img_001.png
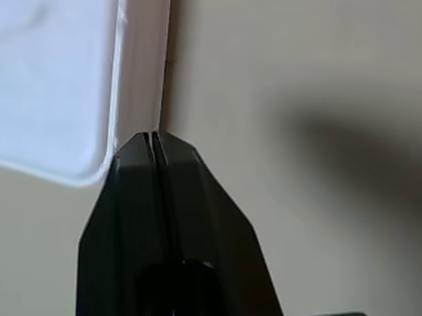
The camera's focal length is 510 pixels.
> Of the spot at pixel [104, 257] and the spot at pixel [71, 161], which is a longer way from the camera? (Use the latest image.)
Measured from the camera, the farther of the spot at pixel [104, 257] and the spot at pixel [71, 161] is the spot at pixel [71, 161].
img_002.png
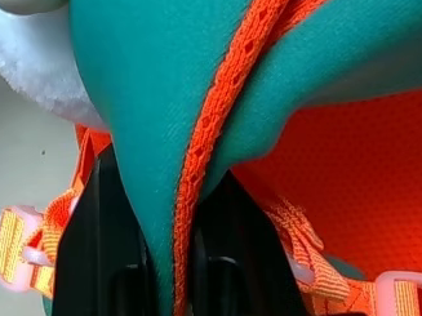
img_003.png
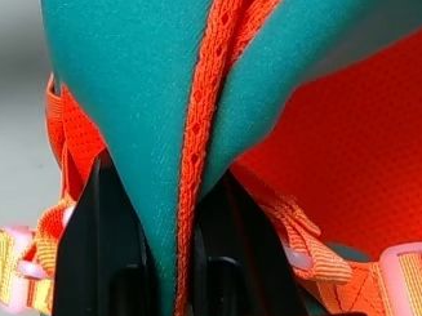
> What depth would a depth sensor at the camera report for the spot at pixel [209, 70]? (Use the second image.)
The camera is separated from the spot at pixel [209, 70] by 0.073 m.
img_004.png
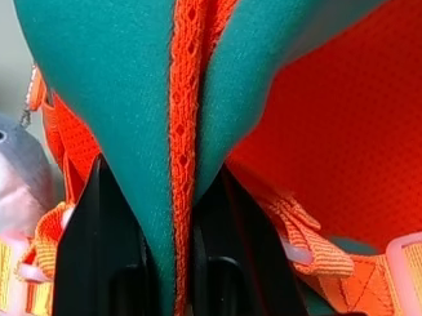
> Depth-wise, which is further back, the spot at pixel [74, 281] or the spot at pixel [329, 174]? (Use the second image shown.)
Of the spot at pixel [74, 281] and the spot at pixel [329, 174], the more remote from the camera is the spot at pixel [329, 174].
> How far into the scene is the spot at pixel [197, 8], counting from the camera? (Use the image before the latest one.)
Along the camera's viewing axis, the spot at pixel [197, 8] is 0.077 m out.
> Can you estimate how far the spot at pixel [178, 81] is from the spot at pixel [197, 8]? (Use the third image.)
The distance from the spot at pixel [197, 8] to the spot at pixel [178, 81] is 0.012 m.
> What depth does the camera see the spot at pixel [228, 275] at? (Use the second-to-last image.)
Looking through the camera, the spot at pixel [228, 275] is about 0.086 m away.
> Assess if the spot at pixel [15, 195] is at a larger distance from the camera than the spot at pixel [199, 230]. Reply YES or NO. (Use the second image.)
YES
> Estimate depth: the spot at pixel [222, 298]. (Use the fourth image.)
Seen from the camera, the spot at pixel [222, 298] lies at a depth of 0.085 m.
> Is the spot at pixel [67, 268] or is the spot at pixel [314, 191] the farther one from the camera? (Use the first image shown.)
Seen from the camera, of the spot at pixel [67, 268] and the spot at pixel [314, 191] the further one is the spot at pixel [67, 268].
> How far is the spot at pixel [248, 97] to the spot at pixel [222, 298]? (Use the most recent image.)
The distance separating the spot at pixel [248, 97] and the spot at pixel [222, 298] is roughly 0.033 m.
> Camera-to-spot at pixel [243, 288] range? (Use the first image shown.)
Relative to the camera, the spot at pixel [243, 288] sits at a depth of 0.080 m.
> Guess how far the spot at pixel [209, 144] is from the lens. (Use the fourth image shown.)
Seen from the camera, the spot at pixel [209, 144] lies at a depth of 0.085 m.
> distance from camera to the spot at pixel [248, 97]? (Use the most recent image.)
The distance between the lens and the spot at pixel [248, 97] is 0.081 m.
